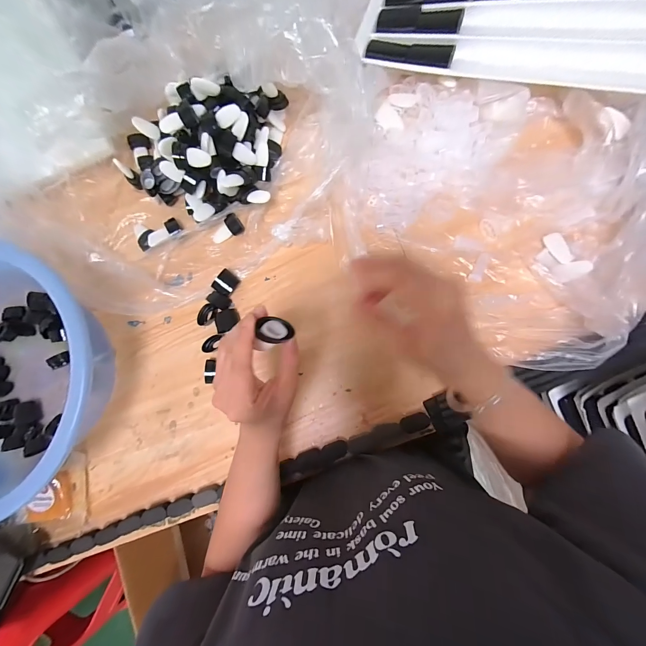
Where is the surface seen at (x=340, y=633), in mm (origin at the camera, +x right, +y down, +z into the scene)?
(10, 180, 168)

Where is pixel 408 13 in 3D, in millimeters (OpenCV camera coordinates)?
(123, -443, 429)

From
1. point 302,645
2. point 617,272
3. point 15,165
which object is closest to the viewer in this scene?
point 302,645

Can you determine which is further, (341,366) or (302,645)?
(341,366)

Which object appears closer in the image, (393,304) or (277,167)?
(393,304)

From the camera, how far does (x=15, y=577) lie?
383 mm

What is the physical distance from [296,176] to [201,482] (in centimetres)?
46.3

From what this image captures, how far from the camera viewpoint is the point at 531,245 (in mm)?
405

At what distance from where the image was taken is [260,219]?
0.450m

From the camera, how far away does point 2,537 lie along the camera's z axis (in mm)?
399

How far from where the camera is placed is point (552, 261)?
39.3cm

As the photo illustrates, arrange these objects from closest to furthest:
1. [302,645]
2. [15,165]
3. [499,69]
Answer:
[302,645] < [499,69] < [15,165]

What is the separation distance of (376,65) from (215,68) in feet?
0.731

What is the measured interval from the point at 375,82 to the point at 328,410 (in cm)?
47.9

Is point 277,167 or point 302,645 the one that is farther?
point 277,167

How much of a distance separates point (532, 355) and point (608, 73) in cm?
36.8

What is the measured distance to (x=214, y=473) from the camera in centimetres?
42.0

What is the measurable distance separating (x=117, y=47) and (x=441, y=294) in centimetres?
59.1

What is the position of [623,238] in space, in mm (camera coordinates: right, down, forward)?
(372, -105, 369)

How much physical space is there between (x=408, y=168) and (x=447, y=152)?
5.4cm

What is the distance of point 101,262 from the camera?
0.456 metres

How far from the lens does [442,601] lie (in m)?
0.169

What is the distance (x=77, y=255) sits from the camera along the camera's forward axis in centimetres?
44.2
